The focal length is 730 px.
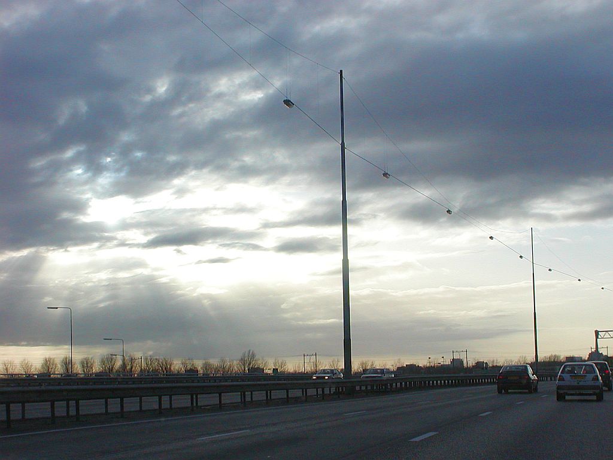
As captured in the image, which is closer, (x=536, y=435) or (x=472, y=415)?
(x=536, y=435)

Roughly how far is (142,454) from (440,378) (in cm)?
5240

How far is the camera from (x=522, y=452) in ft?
40.6

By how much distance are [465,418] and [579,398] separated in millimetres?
14978

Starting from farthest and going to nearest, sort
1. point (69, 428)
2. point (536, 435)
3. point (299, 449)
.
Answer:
point (69, 428)
point (536, 435)
point (299, 449)

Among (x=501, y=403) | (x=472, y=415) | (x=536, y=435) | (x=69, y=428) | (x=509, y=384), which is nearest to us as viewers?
(x=536, y=435)

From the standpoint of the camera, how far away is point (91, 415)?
22.8 metres

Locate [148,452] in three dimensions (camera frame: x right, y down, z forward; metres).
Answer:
(-2.75, 3.86, 12.68)

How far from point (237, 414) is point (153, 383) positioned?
4681 cm

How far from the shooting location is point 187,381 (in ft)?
225

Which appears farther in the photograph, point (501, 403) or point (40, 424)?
point (501, 403)

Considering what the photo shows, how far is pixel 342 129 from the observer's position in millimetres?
39688

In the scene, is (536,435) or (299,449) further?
(536,435)

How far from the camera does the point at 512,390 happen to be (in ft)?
145

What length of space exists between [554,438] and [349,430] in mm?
4434

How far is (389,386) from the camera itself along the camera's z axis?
5609cm

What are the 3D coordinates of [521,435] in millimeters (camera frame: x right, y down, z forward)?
(4489, 4301, 15289)

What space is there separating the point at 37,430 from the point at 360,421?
812cm

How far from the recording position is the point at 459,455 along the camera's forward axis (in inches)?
470

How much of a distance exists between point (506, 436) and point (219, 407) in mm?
14334

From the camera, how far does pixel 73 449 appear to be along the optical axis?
43.4 feet

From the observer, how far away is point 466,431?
16.1 m

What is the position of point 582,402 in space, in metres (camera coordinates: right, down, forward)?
(11.00, 6.86, 29.16)
